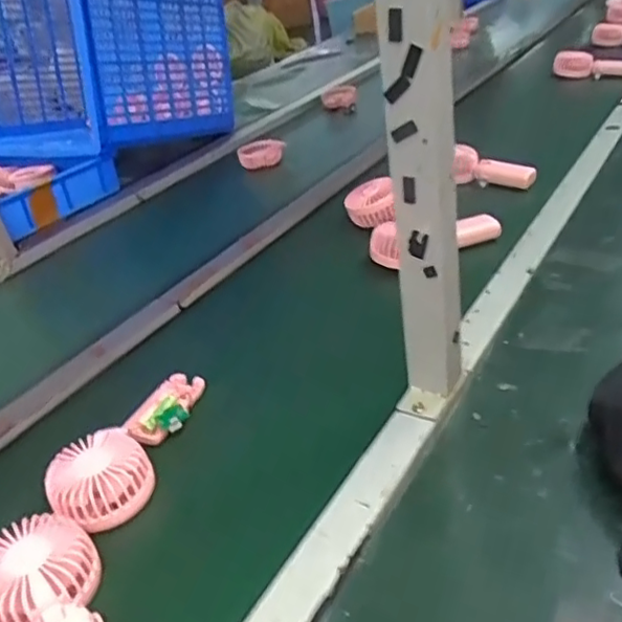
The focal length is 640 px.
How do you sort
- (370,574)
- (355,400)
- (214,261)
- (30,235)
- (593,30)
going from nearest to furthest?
(370,574) < (355,400) < (214,261) < (30,235) < (593,30)

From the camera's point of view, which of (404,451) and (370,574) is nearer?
(370,574)

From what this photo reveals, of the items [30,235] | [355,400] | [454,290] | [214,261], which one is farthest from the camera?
[30,235]

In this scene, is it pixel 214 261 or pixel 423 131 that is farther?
pixel 214 261

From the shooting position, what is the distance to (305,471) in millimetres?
674

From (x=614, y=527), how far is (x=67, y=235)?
988mm

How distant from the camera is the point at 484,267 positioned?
912mm

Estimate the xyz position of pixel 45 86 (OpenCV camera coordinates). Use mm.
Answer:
(-604, -511, 1484)

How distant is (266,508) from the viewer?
0.64 meters

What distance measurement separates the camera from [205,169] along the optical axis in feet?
4.40

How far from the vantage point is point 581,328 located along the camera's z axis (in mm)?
672

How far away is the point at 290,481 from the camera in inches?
26.16

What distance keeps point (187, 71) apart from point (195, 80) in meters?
0.03

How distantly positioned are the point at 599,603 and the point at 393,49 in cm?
40.6

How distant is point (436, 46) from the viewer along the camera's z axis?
445mm

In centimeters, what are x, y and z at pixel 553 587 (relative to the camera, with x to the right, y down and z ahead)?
(17.0, 19.4, 44.6)

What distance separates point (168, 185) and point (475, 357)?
79.9cm

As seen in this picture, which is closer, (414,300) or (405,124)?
(405,124)

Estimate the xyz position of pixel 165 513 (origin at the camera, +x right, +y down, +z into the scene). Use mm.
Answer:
(-134, 187, 593)

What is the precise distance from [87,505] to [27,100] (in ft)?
3.98

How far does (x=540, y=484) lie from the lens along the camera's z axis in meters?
0.52

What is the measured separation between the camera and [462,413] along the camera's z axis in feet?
1.95

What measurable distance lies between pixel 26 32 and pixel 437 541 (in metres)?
1.40
